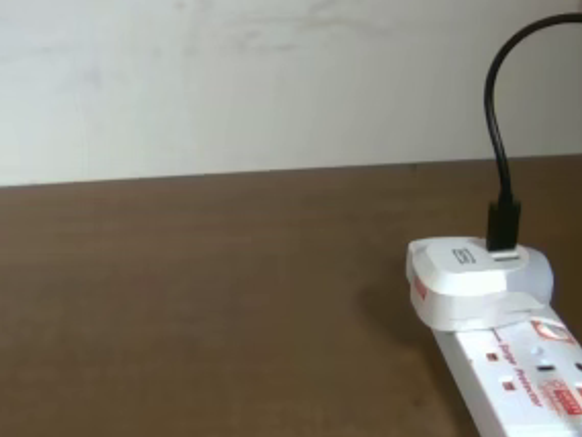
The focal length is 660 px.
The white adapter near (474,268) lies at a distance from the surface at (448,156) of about 30.7 cm.
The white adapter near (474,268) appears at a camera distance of 36.6 cm.
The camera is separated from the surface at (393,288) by 45.2 cm.
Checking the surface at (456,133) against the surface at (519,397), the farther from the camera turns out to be the surface at (456,133).
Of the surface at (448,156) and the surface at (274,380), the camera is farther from the surface at (448,156).
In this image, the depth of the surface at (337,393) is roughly 36.1 cm.
